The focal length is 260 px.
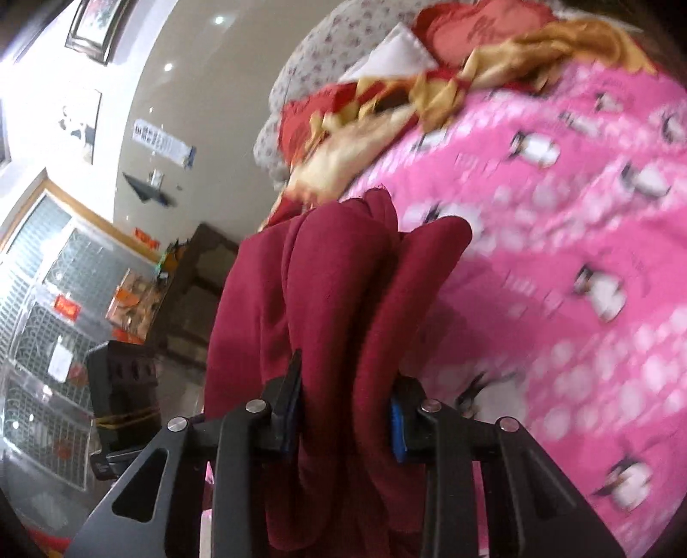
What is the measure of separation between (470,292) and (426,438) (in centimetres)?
13.2

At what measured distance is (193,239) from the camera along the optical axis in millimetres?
1679

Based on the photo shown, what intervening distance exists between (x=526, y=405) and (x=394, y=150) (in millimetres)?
310

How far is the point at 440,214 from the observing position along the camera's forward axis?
198 millimetres

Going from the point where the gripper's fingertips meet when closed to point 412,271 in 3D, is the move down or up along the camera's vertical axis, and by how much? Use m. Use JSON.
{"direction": "up", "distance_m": 0.043}

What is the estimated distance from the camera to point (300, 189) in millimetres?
375

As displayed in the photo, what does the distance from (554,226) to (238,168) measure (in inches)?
61.74

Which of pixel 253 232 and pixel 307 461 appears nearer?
pixel 307 461

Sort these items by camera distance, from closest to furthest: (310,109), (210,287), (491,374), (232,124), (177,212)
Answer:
(491,374)
(310,109)
(232,124)
(177,212)
(210,287)

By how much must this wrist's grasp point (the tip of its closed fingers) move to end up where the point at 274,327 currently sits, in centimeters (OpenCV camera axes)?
(-4.8, -1.1, 4.2)

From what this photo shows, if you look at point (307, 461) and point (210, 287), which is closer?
point (307, 461)

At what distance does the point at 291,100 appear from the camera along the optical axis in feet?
2.448

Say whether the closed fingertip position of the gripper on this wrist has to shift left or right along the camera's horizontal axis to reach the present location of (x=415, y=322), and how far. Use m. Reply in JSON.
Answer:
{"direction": "right", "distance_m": 0.025}

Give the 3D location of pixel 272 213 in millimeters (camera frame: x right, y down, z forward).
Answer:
(-146, -155, 514)

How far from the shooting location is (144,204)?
5.242ft

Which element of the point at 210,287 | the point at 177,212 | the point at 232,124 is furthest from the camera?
the point at 210,287

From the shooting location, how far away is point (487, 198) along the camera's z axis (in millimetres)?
186

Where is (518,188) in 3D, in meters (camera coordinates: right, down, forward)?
(0.141, -0.081, 0.168)

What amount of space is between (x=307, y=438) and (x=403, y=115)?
1.217ft

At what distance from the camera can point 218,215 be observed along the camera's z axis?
167.8 cm

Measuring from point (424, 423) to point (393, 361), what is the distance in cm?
2.5

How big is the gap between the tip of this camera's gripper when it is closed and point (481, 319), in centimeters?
10.0

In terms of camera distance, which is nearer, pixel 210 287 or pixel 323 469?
pixel 323 469

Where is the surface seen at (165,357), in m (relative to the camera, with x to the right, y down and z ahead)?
(-1.595, 0.611, 1.918)

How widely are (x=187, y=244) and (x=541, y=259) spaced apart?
202.1 centimetres

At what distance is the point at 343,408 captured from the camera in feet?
0.300

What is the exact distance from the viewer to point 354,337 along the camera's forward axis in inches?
3.83
